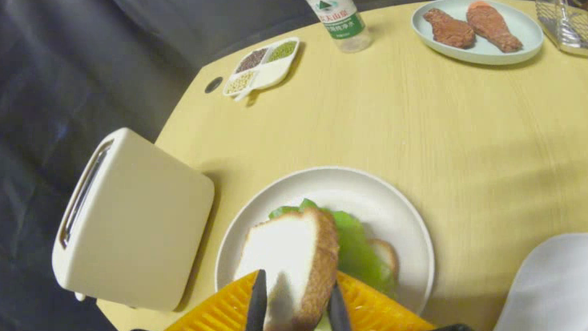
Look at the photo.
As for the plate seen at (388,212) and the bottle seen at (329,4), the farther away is the bottle.
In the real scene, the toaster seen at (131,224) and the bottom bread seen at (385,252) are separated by 10 in, point to point.
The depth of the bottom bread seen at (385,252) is 7 in.
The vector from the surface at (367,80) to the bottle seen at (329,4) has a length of 6 in.
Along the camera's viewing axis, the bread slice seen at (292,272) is 5 in out.
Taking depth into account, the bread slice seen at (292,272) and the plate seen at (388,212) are 5 in apart.
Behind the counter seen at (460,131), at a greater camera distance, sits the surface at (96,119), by 15 in.
